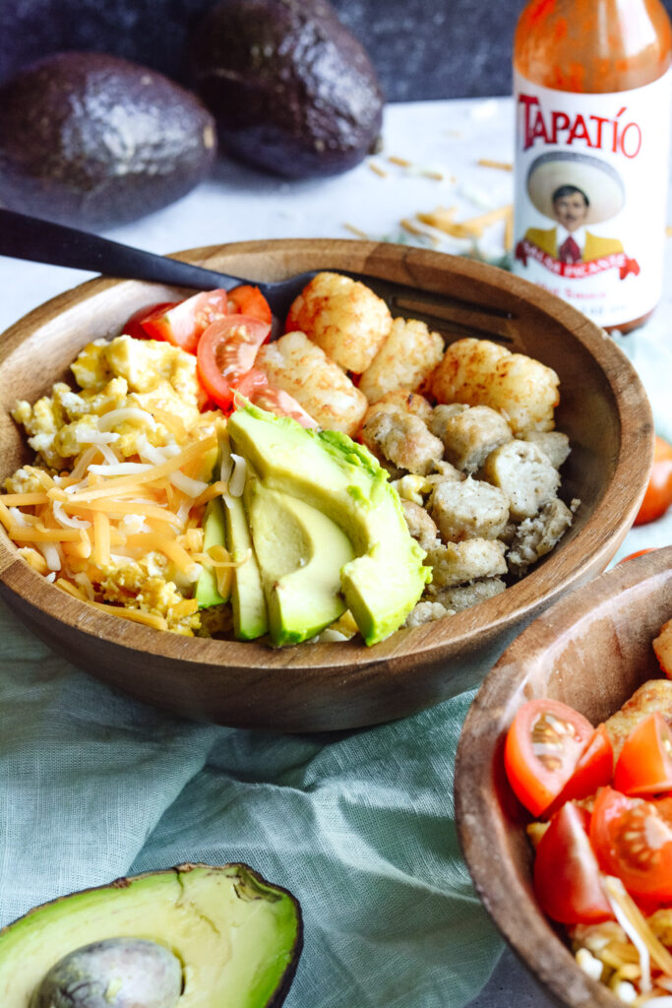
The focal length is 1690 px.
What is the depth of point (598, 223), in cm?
53.6
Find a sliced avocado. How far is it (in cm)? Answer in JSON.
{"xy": [346, 506], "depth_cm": 40.3}
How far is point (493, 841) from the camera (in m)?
0.344
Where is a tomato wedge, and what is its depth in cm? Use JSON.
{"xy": [570, 871], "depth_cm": 34.2}
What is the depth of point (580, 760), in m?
0.364
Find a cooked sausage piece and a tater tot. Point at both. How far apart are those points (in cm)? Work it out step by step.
Cooked sausage piece: pixel (402, 441), depth ~ 45.2 cm
Tater tot: pixel (498, 383), depth ~ 47.2 cm
Offset across the image ~ 3.2 cm
Depth offset = 47.2 - 45.2 = 2.0 cm
Total distance = sqrt(offset across the image**2 + depth offset**2) = sqrt(3.2**2 + 2.0**2) = 3.8 cm
